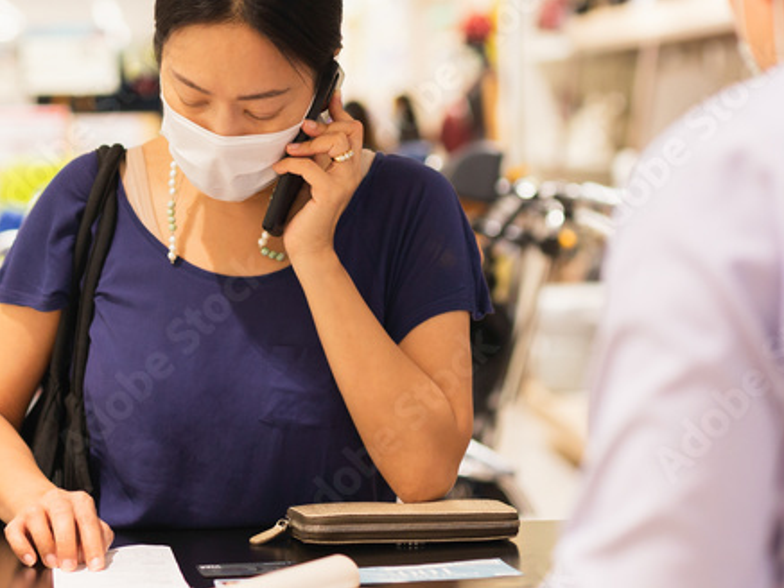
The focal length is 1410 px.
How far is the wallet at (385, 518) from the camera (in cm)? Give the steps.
Edge pixels: (254, 535), (519, 528)
True span ≈ 29.7 cm
Span in the image = √((519 - 254)² + (535 - 528)²) = 265 px
Distance from the camera = focal length · true span / span in the image = 1410 · 29.7 / 265 = 158.0 cm
